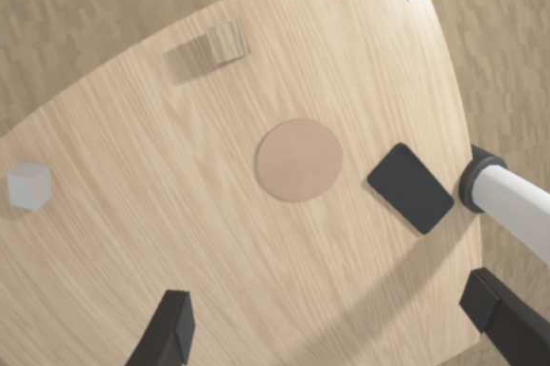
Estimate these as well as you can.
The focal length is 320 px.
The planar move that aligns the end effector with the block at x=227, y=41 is 5.6 cm to the left and 9.9 cm up.
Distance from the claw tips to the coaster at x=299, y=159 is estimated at 28.1 cm.
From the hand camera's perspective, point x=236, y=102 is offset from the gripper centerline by 3.4 cm up.
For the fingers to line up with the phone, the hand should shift 17.2 cm to the right.
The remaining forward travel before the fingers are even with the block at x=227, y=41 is 23.8 cm.
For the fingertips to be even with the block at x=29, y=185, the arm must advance 22.6 cm.
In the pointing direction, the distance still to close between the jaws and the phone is 28.1 cm.
